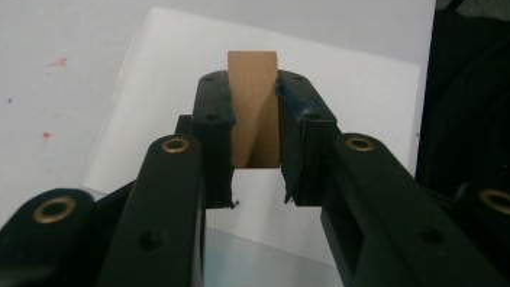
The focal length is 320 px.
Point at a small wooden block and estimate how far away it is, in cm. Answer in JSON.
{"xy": [252, 64], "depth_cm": 10.5}
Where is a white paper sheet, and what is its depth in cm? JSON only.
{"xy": [365, 84], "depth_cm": 16.5}
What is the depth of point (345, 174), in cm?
7.1
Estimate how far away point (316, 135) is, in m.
0.08
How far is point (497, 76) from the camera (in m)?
0.22
